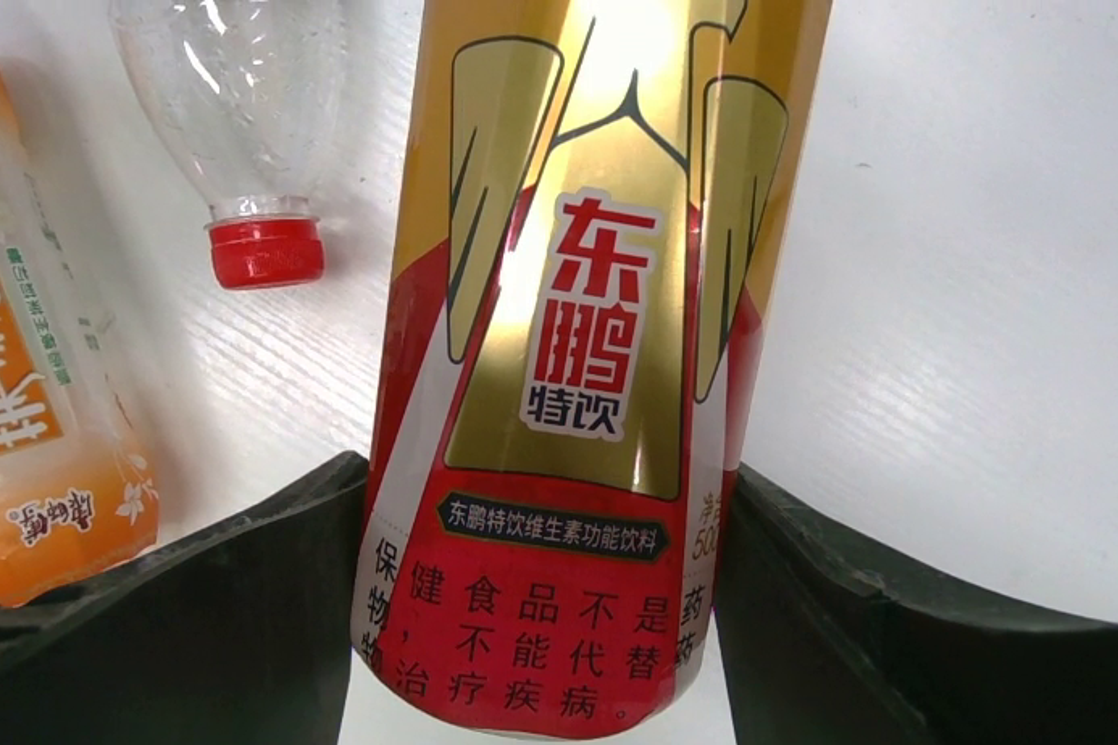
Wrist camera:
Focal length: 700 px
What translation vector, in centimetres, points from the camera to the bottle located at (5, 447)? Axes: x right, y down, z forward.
(-15.4, 1.8, 19.5)

